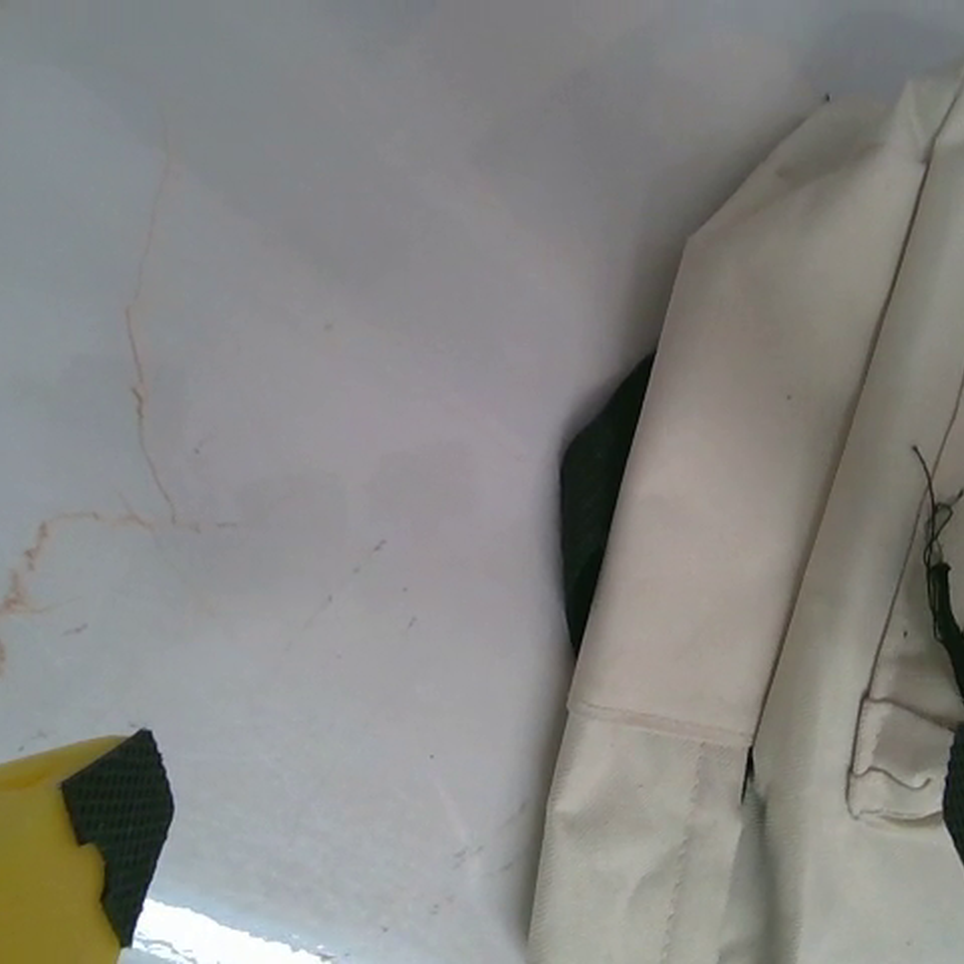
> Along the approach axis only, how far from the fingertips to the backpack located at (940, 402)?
13.1 cm
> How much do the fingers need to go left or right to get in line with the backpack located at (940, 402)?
right: 10.5 cm
